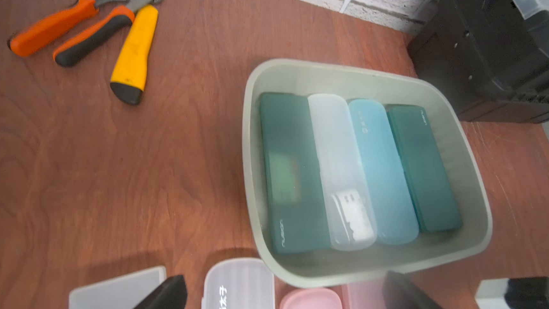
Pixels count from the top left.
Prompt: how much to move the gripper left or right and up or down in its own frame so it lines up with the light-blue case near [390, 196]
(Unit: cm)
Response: Move 15.2 centimetres right and 10.1 centimetres down.

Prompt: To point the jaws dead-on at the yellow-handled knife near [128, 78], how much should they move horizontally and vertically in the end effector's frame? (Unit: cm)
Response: Move 19.5 centimetres left and 5.2 centimetres up.

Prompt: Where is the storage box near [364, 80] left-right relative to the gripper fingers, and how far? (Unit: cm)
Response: Approximately 12.0 centimetres right.

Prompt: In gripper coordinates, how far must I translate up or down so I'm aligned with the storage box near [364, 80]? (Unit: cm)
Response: Move 3.9 centimetres up.

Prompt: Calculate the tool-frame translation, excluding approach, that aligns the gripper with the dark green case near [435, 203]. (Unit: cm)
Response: You'd move 22.4 centimetres right and 11.5 centimetres down.

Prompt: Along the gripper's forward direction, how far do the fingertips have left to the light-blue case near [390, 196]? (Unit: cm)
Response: 19.6 centimetres from the fingertips.

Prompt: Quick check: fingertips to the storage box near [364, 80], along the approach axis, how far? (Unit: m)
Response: 0.284 metres forward.

